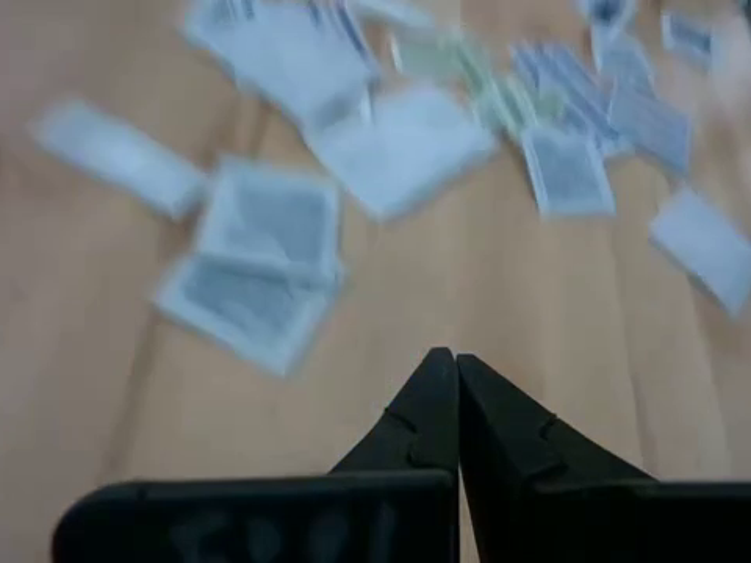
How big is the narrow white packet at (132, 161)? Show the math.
Real size ≈ 6.4 cm
Edge pixels: (45, 115), (201, 198)
Size in pixels = √((201 - 45)² + (198 - 115)²) = 177 px
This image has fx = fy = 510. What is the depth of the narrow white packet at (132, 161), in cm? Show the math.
Distance = focal length · real size / size in pixels = 510 · 6.4 / 177 = 18.4 cm
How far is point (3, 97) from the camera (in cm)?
18.4
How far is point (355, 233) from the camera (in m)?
0.206
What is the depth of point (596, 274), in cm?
23.9
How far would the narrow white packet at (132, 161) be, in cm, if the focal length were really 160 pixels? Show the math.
Distance = focal length · real size / size in pixels = 160 · 6.4 / 177 = 5.8 cm
